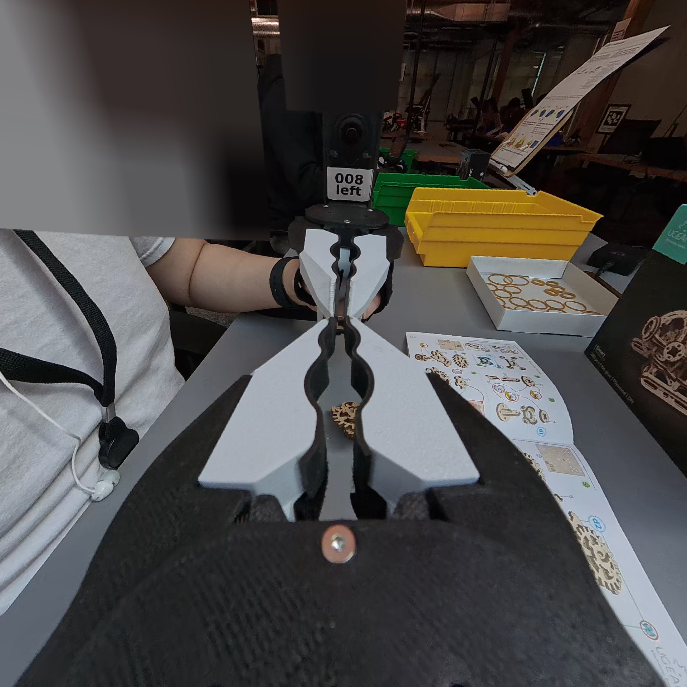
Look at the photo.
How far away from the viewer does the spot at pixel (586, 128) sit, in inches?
141 inches
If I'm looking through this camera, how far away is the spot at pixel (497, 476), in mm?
65 millimeters
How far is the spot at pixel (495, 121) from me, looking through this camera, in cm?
446 centimeters
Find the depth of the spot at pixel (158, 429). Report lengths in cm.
26 centimeters
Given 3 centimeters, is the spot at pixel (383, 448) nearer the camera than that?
nope
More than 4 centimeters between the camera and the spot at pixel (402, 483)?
yep
